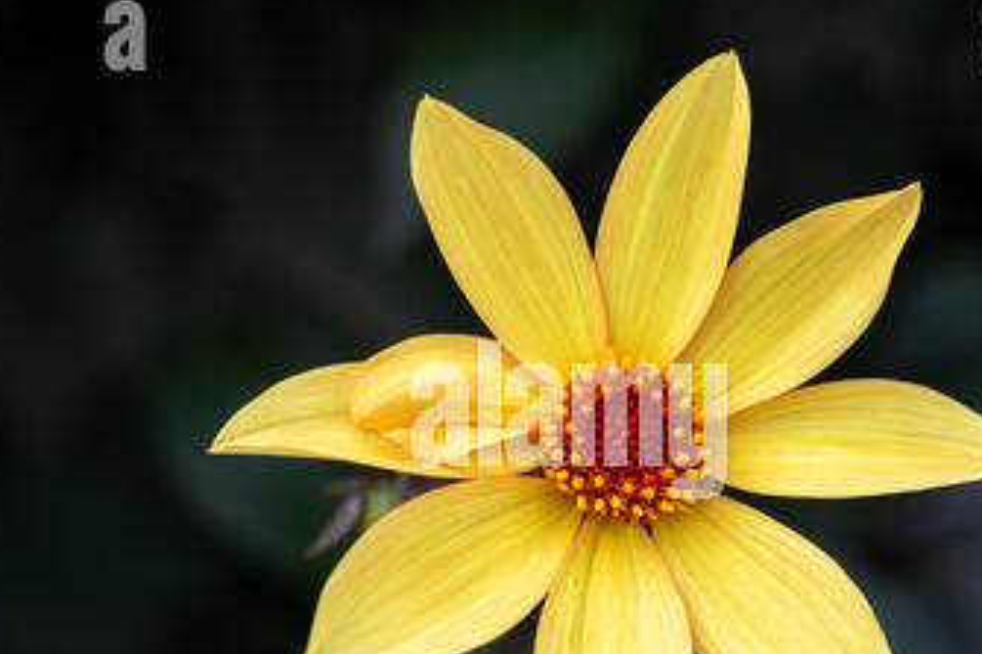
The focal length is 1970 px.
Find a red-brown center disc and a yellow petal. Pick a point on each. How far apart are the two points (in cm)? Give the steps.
Red-brown center disc: pixel (625, 441), depth: about 23.7 cm
Yellow petal: pixel (675, 212), depth: about 22.9 cm
Difference across the image: about 2.7 cm
Depth difference = 23.7 - 22.9 = 0.8 cm
Straight-line distance = sqrt(difference across the image^2 + depth difference^2) = sqrt(2.7^2 + 0.8^2) = 2.8 cm
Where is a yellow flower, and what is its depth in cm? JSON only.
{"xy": [631, 511], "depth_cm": 23.6}
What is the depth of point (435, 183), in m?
0.223
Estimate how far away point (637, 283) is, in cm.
23.4
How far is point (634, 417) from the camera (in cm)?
23.9
